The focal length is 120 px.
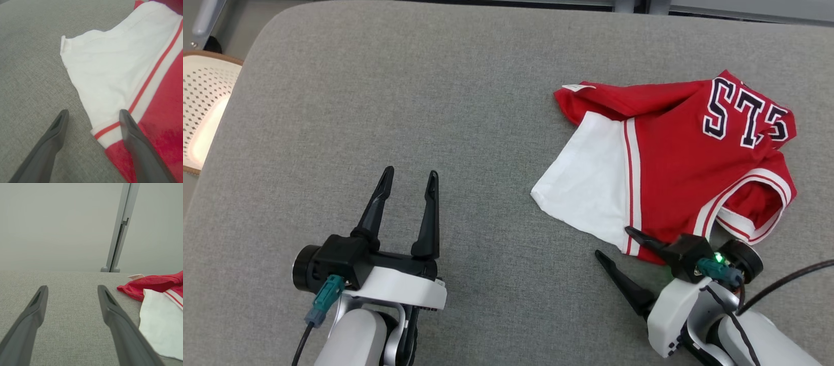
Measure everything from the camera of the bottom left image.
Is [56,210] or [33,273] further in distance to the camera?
[56,210]

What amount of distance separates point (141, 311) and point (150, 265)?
2.028 feet

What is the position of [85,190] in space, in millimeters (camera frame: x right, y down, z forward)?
(-24, -373, 558)

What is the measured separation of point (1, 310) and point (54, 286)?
0.123 metres

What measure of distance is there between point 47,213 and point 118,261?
1.506ft

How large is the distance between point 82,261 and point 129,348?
67.7 centimetres

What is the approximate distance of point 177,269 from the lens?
0.830 metres

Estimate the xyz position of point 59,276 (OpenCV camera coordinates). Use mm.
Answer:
(-91, 5, 352)

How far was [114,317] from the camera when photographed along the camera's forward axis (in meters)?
0.076

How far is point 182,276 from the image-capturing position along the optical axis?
273 millimetres

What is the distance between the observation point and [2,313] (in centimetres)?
20.1

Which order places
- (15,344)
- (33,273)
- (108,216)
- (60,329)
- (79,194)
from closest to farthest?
(15,344) < (60,329) < (33,273) < (79,194) < (108,216)

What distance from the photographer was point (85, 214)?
60.5cm

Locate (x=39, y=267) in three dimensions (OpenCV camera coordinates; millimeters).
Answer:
(-301, -41, 701)

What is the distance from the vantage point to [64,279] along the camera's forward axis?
13.38 inches

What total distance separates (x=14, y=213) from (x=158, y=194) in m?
0.674

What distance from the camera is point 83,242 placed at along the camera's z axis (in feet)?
2.200

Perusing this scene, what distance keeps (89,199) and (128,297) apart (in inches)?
19.54

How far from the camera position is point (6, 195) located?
51.1 cm

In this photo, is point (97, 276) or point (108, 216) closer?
point (97, 276)

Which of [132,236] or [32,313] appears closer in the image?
[32,313]

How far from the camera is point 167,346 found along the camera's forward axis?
7.61 inches

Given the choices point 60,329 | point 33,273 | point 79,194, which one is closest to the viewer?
point 60,329
